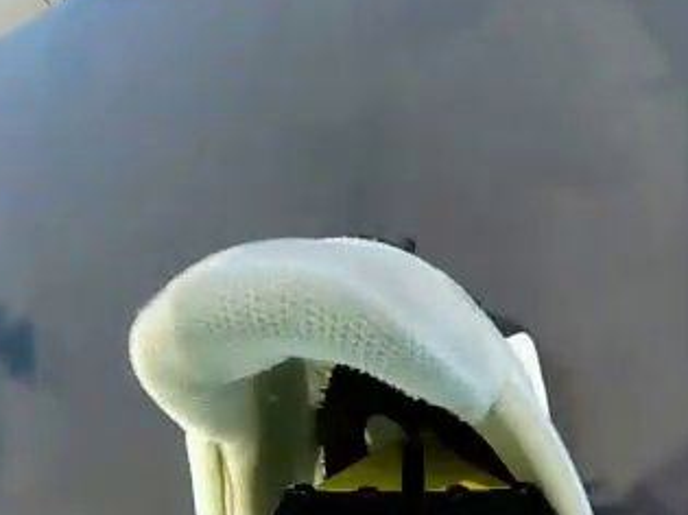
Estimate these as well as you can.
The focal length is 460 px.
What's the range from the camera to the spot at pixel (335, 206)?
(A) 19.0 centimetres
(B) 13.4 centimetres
(A)
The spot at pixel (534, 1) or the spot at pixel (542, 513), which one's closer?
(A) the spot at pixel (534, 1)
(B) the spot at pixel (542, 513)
(B)
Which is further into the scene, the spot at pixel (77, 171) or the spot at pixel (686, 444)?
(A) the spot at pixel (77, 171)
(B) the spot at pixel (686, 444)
(A)
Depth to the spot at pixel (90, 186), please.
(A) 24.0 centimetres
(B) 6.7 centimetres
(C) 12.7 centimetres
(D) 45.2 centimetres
(A)
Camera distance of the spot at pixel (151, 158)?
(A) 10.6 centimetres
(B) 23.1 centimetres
(B)
